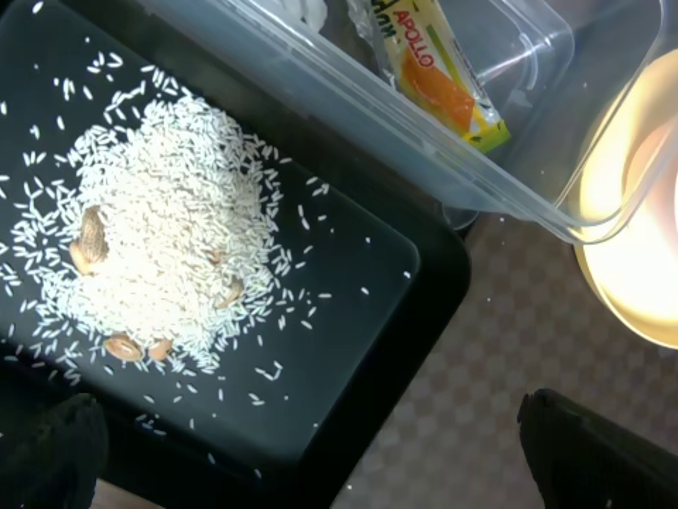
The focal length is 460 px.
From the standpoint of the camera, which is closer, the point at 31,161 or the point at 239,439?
the point at 31,161

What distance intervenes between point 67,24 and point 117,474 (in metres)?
0.22

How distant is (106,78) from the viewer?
0.725ft

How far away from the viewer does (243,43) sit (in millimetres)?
174

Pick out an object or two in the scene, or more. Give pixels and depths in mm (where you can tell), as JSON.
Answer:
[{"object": "clear tub", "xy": [519, 198]}, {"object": "black tray", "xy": [421, 269], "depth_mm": 270}, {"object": "yellow plate", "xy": [646, 306], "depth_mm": 308}, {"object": "snack wrapper", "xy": [441, 78], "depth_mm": 244}]

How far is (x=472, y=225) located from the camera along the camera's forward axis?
0.28 metres

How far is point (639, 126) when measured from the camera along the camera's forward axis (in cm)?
19.0

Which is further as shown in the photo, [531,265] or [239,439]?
[531,265]

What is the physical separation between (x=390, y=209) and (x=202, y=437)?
0.539 ft

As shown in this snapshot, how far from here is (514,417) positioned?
29.9cm

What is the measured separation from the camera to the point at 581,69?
255 millimetres

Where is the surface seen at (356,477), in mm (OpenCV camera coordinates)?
(10, 134, 276)

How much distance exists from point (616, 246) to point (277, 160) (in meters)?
0.22

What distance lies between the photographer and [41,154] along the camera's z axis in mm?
217

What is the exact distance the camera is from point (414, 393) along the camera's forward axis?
28.0 cm

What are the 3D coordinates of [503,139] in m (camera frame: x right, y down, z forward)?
(0.088, -0.062, 0.251)

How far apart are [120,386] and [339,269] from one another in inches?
5.29

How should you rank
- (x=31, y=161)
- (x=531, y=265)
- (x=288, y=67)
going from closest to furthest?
(x=288, y=67), (x=31, y=161), (x=531, y=265)
